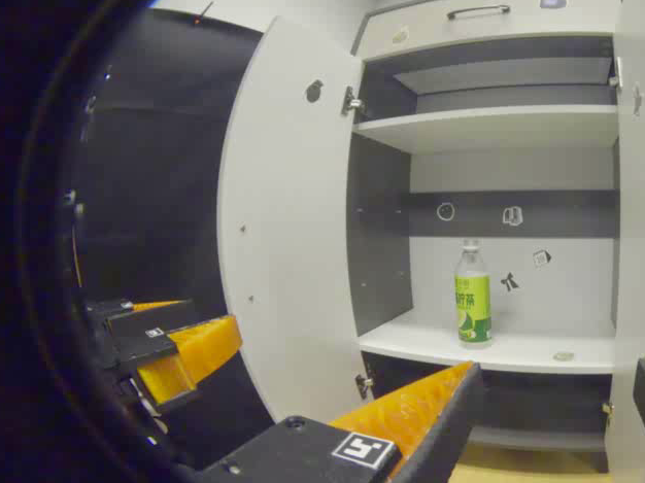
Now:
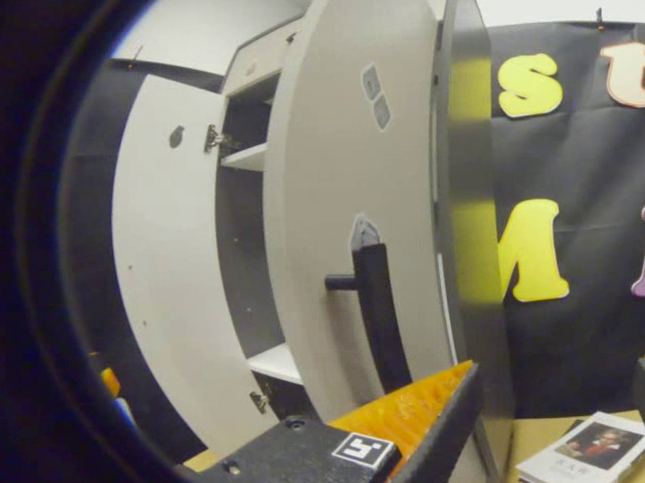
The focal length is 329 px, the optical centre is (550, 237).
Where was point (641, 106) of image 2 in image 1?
out of view
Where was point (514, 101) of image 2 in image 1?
hidden
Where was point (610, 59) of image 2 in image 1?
out of view
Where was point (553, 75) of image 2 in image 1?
out of view
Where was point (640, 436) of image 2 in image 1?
out of view
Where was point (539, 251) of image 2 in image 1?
hidden
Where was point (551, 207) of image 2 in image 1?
out of view
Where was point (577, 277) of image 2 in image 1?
out of view
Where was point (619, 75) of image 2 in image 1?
out of view
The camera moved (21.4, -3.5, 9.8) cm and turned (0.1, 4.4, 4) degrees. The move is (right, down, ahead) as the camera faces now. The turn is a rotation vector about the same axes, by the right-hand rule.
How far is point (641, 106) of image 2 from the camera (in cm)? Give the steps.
Match in image 1: out of view, so can't triangulate
Estimated depth ≈ 87.5 cm
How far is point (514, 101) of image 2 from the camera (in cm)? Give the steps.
Match in image 1: hidden, so can't triangulate
Estimated depth ≈ 89.4 cm
